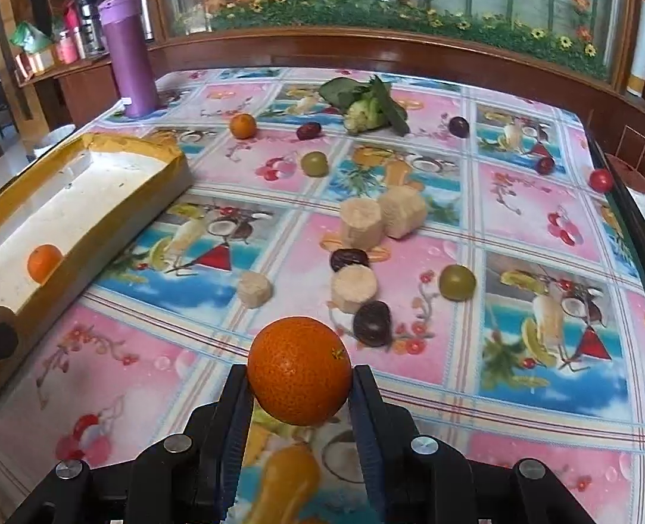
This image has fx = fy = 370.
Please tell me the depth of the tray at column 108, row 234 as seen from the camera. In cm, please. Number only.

25.3

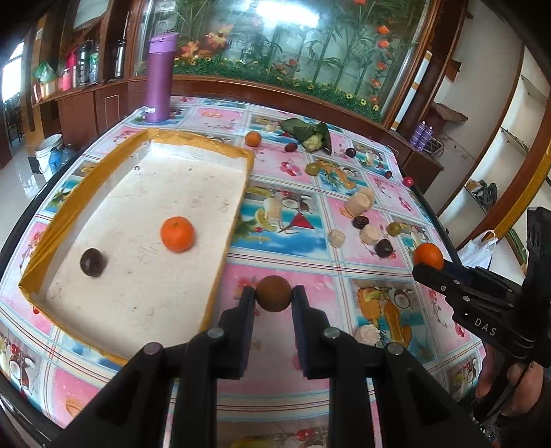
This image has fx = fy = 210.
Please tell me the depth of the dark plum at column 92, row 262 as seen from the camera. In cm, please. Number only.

14.5

